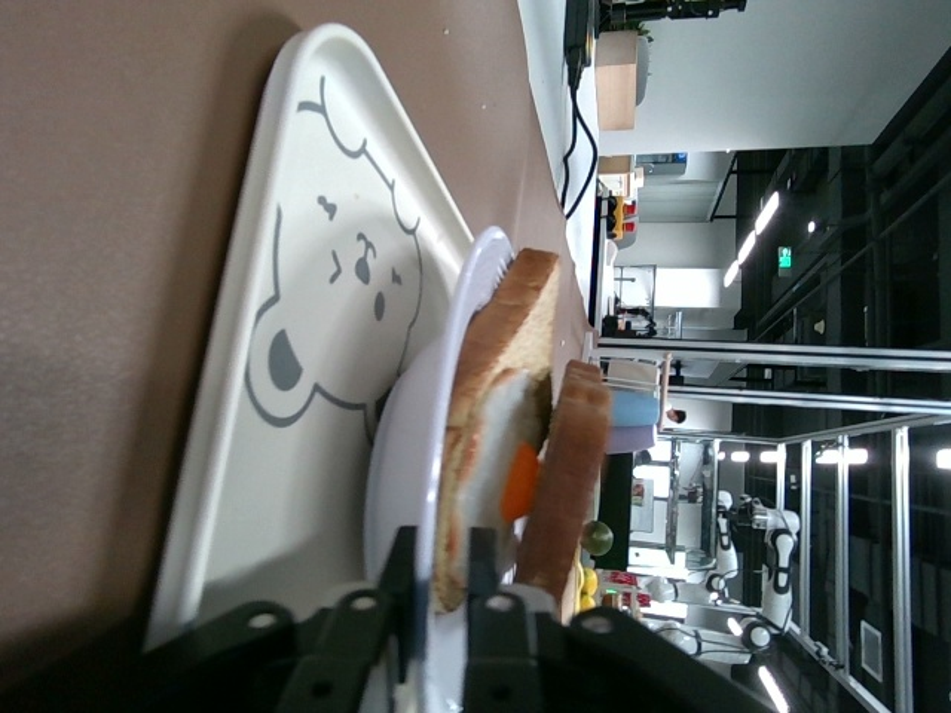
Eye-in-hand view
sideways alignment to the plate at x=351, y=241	0.03 m left
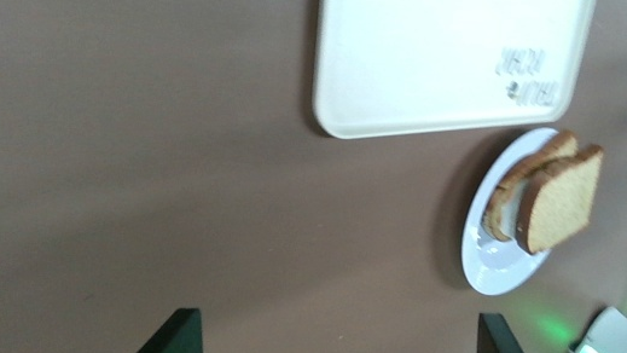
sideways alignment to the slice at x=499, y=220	0.17 m right
